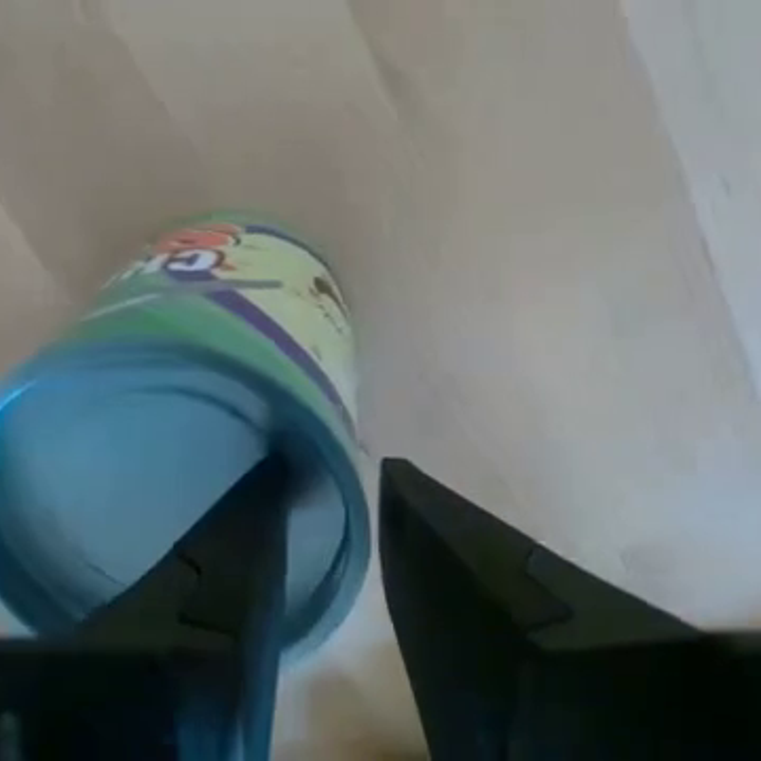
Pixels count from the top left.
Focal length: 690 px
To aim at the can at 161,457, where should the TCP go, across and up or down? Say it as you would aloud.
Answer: Left twenty-nine millimetres / up seven millimetres.
